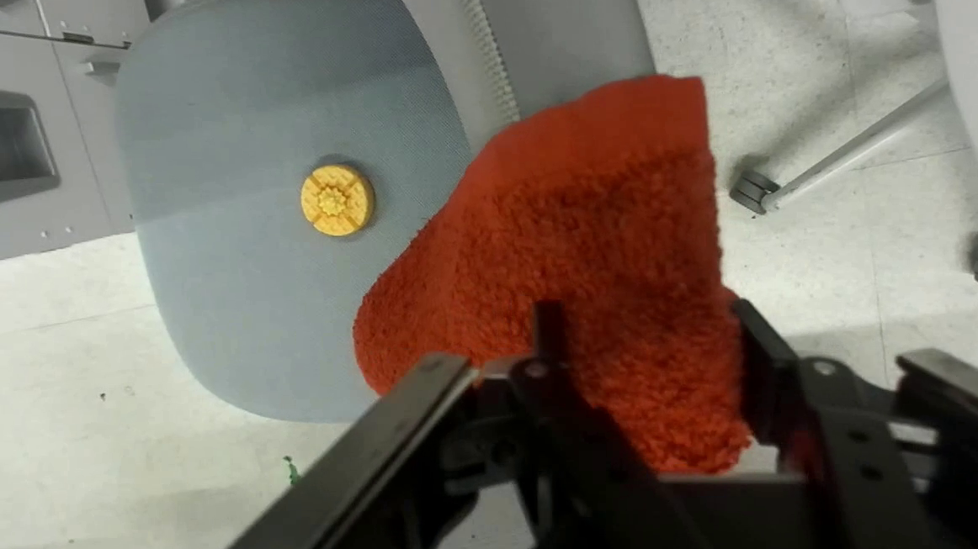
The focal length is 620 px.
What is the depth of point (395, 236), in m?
0.634
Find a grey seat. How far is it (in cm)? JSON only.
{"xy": [300, 72], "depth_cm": 60.6}
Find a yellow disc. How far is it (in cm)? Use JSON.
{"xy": [338, 192], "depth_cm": 61.3}
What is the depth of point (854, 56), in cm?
90.9
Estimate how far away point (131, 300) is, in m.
1.235
